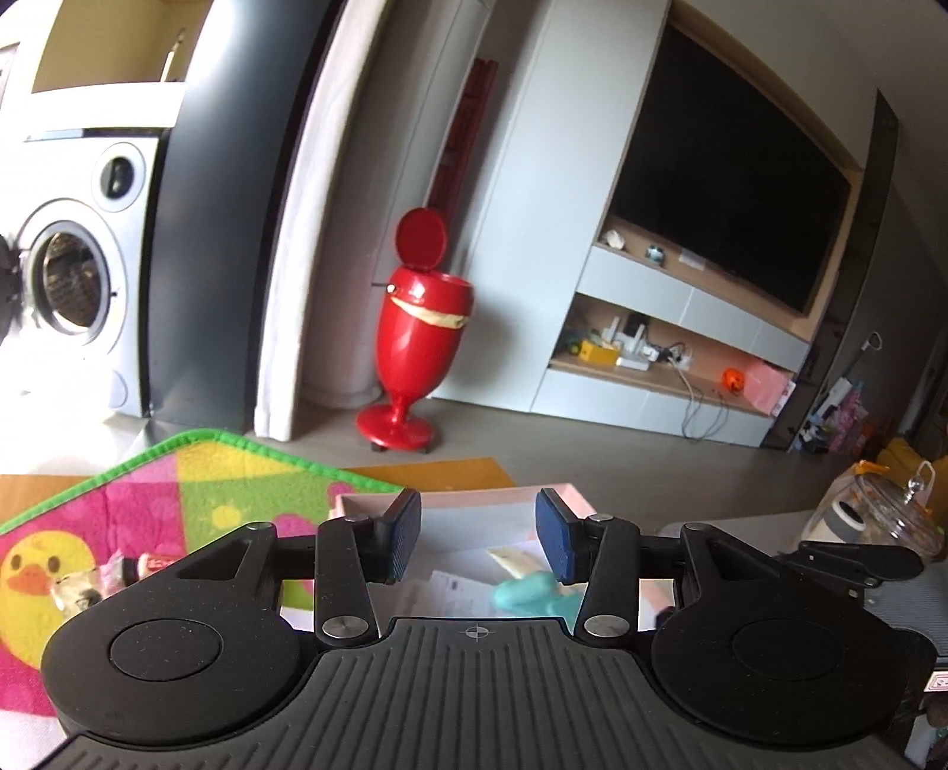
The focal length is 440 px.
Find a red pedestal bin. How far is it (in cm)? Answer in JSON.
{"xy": [424, 331], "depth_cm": 115.7}
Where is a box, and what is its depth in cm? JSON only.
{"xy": [451, 497], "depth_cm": 31.5}
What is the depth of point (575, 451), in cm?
174.7
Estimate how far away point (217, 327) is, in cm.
101.5
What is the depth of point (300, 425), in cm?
131.4
